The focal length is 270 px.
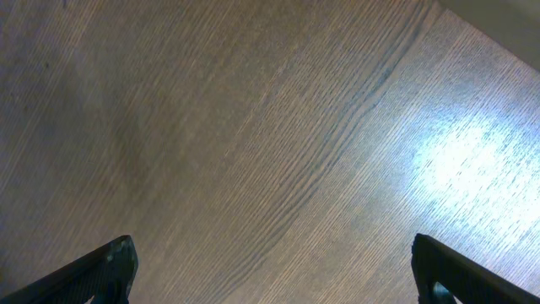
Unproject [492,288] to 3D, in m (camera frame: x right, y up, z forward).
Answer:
(0.051, -0.031, 0.062)

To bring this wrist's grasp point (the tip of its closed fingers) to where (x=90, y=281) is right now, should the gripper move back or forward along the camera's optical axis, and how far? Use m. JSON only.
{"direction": "back", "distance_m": 0.022}

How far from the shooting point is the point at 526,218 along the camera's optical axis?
0.873 ft

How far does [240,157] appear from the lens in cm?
27.6

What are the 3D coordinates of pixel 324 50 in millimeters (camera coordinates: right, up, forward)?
(54, 95, 259)

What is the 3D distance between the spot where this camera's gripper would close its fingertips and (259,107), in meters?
0.191

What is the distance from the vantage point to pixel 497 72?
252 mm

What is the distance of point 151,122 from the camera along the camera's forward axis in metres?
0.277

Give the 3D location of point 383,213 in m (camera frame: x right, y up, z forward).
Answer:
(0.116, -0.062, 0.274)

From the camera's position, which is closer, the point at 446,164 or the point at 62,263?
the point at 446,164

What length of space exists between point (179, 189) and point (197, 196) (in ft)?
0.067

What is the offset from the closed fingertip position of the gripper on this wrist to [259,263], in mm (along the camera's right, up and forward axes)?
(-8, -83, 193)

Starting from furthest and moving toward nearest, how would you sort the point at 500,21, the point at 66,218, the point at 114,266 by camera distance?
the point at 66,218
the point at 500,21
the point at 114,266

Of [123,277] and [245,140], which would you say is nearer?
[123,277]

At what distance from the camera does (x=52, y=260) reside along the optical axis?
0.983ft

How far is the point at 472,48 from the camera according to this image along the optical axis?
251 mm

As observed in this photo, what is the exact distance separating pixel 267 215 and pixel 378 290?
5.54 inches

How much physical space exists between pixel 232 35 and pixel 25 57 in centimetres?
21.4

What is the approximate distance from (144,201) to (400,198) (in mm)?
262

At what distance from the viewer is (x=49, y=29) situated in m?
0.272

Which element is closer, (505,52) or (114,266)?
(114,266)

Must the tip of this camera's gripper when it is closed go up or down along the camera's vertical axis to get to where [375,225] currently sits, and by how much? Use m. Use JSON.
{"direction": "down", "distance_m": 0.040}

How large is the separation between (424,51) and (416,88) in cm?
3.4

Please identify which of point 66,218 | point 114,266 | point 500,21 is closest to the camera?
point 114,266

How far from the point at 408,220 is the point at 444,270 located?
0.721 feet

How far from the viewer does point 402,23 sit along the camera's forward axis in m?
0.252

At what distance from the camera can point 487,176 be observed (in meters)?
0.263
